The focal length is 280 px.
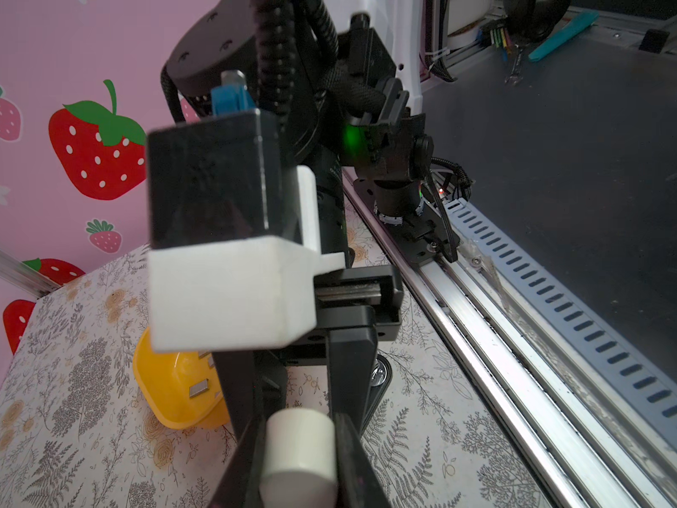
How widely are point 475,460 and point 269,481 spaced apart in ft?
0.88

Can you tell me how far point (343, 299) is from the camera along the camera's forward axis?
0.428 ft

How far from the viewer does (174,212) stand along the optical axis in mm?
56

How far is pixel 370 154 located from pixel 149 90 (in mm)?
492

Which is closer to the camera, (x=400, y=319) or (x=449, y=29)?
(x=400, y=319)

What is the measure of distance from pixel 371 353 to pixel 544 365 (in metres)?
0.26

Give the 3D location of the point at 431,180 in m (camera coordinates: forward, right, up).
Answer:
(0.403, 0.120, 0.091)

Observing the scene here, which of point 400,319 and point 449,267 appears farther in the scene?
point 449,267

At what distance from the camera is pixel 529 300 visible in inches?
13.23

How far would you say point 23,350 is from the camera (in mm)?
472

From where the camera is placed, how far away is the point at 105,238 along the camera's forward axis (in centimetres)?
60.2

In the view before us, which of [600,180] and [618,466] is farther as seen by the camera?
[600,180]

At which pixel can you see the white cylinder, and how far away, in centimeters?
(298, 448), 7.2 centimeters

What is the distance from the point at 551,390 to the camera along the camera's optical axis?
28.4 cm

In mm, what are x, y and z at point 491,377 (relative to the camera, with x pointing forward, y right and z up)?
(301, 149, -116)

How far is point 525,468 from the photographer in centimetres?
25.8

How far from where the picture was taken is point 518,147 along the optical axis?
479 mm

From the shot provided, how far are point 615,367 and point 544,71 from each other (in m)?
0.50
